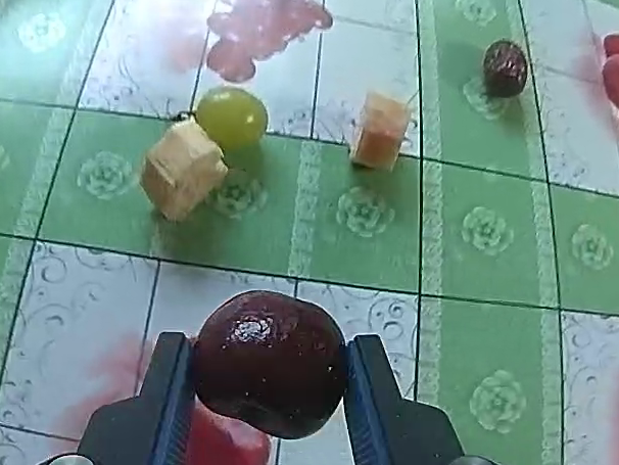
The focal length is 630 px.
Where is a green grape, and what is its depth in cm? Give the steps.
Pixel: (231, 117)
Edge pixels: (208, 92), (256, 141)
Span in pixels = √((256 − 208)² + (141 − 92)²) = 69 px
Actual span ≈ 2.5 cm
Distance from the camera = focal length × actual span ÷ span in pixels = 630 × 2.5 ÷ 69 = 22.8 cm
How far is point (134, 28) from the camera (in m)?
0.27
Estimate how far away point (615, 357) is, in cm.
22.6
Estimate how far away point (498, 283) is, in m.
0.23
